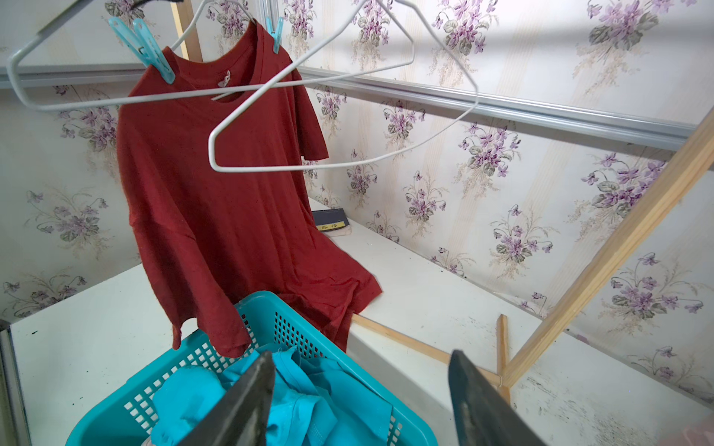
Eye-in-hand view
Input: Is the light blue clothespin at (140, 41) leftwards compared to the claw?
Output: yes
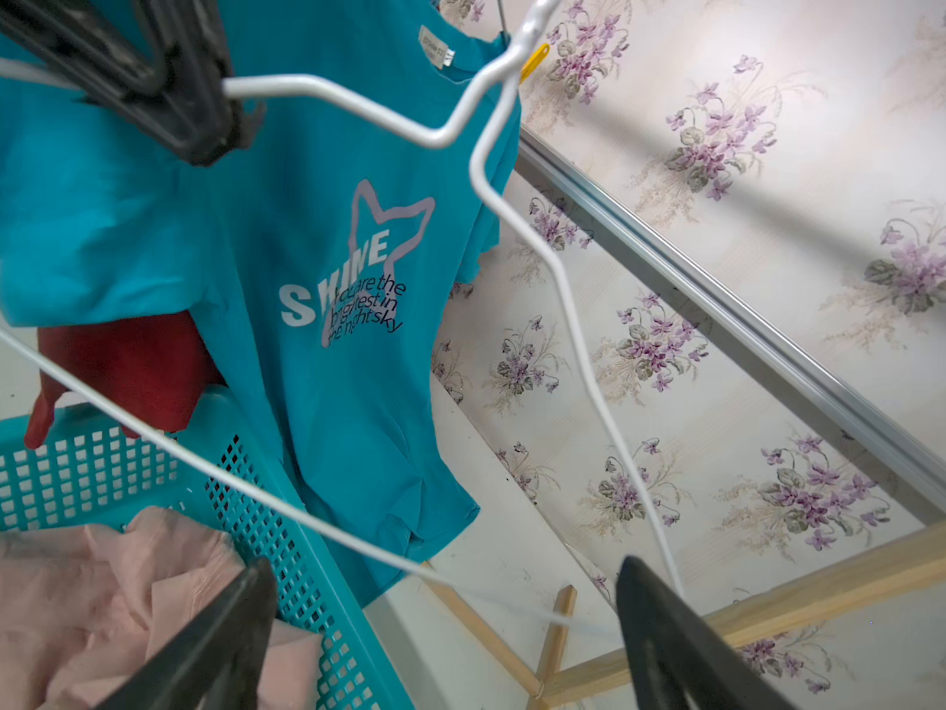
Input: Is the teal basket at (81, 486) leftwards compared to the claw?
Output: yes
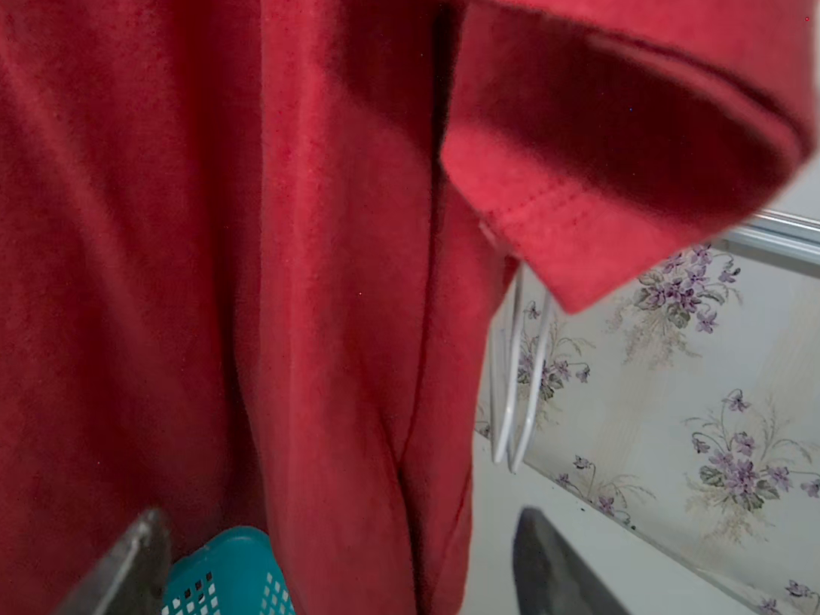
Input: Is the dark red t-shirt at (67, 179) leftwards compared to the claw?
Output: yes
